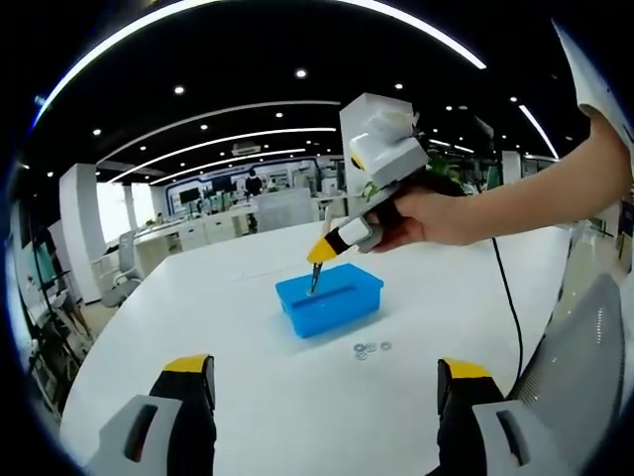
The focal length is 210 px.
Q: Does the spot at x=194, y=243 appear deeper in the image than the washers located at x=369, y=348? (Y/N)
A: Y
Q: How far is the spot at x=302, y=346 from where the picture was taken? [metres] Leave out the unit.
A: 0.30
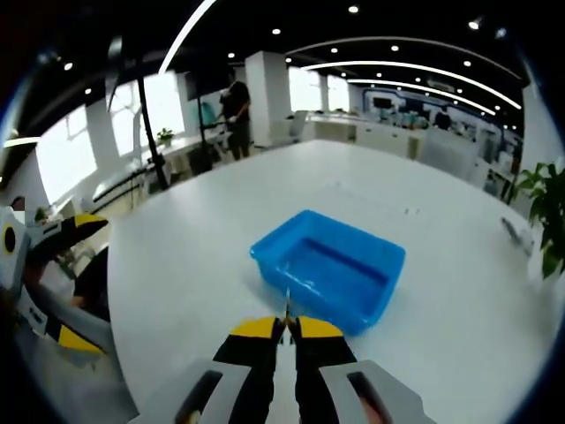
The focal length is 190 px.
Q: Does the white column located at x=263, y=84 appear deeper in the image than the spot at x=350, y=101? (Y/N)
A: N
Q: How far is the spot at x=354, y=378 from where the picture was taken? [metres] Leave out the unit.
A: 0.05
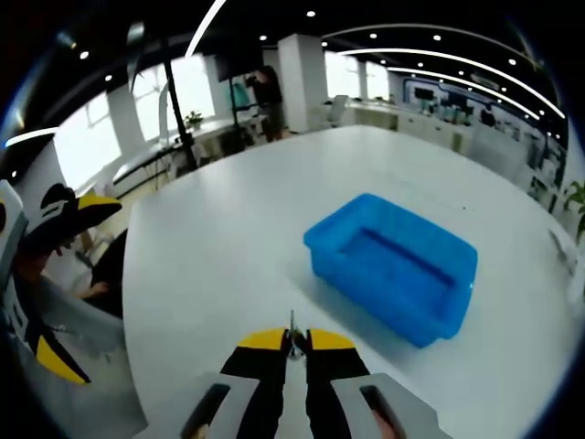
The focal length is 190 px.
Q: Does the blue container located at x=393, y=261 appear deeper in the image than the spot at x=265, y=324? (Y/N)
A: Y
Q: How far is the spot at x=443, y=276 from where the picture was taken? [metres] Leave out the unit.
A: 0.18
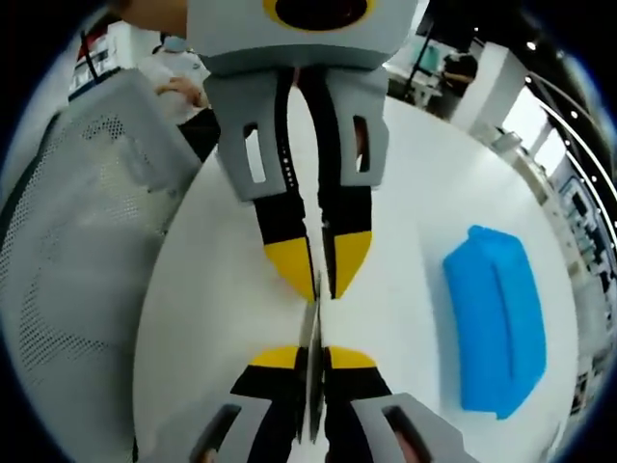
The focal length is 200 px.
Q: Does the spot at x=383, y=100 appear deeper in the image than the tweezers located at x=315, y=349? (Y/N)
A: N
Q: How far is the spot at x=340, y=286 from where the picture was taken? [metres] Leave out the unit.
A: 0.12
